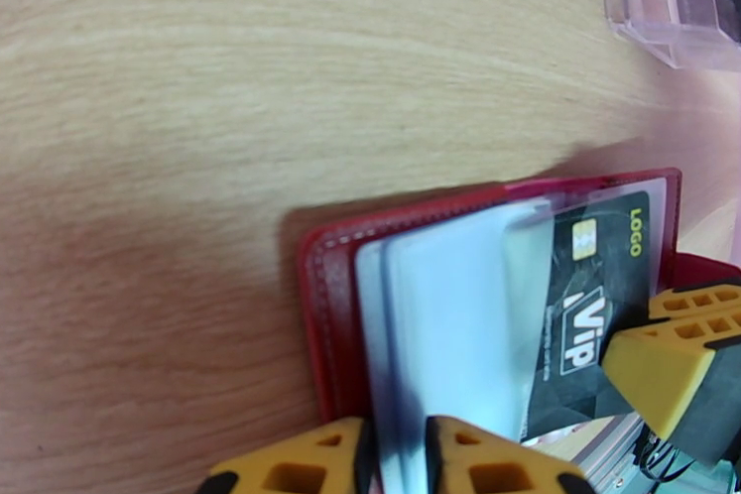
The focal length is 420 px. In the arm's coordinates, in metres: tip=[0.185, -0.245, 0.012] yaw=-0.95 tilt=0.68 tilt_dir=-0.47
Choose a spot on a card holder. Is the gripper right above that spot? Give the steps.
Card holder: at (327, 311)
Where the gripper would land: (397, 430)
Error right in the image ≈ -0.014 m
Error up in the image ≈ 0.032 m
Image right, in the arm's axes = (cos(yaw), sin(yaw)) = (cos(-0.95), sin(-0.95)) = (0.582, -0.813)
Image up, in the arm's axes = (-sin(yaw), cos(yaw)) = (0.813, 0.582)
Move = error right · image right + error up · image up = -0.014 · (0.582, -0.813) + 0.032 · (0.813, 0.582) = (0.018, 0.030) m
Goal = tip + move = (0.185, -0.245) + (0.018, 0.030) = (0.203, -0.215) m
Length of the move = √(0.018² + 0.030²) = 0.035 m
Lined up (within 0.02 m)? 0.035 ≥ 0.02, so no
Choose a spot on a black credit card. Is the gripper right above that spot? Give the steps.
Black credit card: at (583, 311)
Where the gripper would land: (397, 430)
Error right in the image ≈ 0.064 m
Error up in the image ≈ 0.017 m
Image right, in the arm's axes = (cos(yaw), sin(yaw)) = (cos(-0.95), sin(-0.95)) = (0.582, -0.813)
Image up, in the arm's axes = (-sin(yaw), cos(yaw)) = (0.813, 0.582)
Move = error right · image right + error up · image up = 0.064 · (0.582, -0.813) + 0.017 · (0.813, 0.582) = (0.051, -0.042) m
Goal = tip + move = (0.185, -0.245) + (0.051, -0.042) = (0.236, -0.287) m
Length of the move = √(0.051² + (-0.042)²) = 0.066 m
Lined up (within 0.02 m)? 0.066 ≥ 0.02, so no
